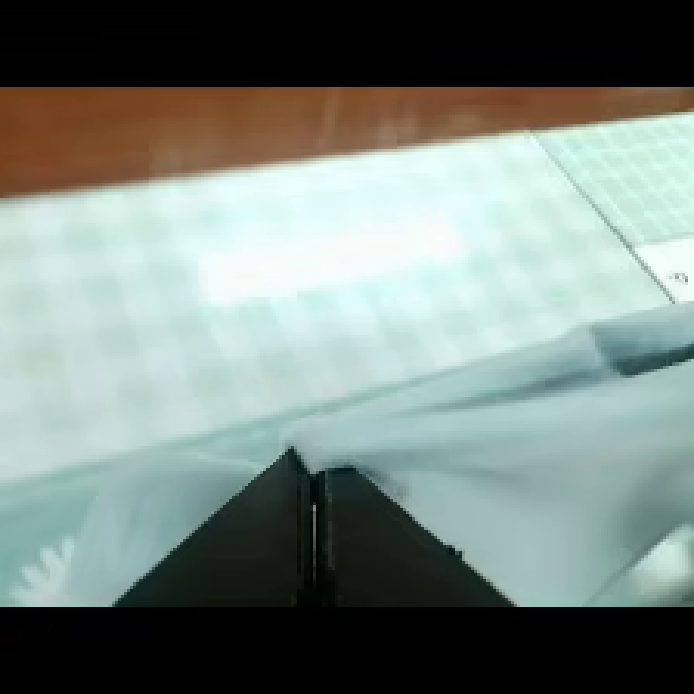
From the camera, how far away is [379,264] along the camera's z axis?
921 mm

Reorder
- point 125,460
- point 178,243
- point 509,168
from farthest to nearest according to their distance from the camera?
point 509,168
point 178,243
point 125,460

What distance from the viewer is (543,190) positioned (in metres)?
1.066

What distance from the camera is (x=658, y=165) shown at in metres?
1.151

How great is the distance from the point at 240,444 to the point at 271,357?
4.47 inches

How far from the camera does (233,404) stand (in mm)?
760

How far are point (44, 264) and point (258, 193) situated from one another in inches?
11.15

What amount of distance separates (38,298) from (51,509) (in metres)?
0.248

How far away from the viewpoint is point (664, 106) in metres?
1.257

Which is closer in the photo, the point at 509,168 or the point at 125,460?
the point at 125,460

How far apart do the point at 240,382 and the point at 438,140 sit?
0.530 m

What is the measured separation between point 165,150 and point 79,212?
0.156 meters

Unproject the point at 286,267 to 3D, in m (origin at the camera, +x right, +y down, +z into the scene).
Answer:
(-0.044, -0.108, 0.888)

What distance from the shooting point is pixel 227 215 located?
3.027ft

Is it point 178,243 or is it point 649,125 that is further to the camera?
point 649,125

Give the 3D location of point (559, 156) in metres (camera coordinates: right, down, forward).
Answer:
(0.354, -0.304, 1.118)

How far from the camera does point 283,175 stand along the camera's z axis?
38.79 inches

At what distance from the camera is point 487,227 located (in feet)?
3.274

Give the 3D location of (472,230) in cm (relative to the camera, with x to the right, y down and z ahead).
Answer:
(19.8, -17.0, 99.0)

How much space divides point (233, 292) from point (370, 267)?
17.6cm

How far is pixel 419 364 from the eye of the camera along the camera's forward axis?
84.0 cm

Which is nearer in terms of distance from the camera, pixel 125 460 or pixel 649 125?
pixel 125 460

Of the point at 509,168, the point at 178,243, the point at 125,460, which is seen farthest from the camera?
the point at 509,168
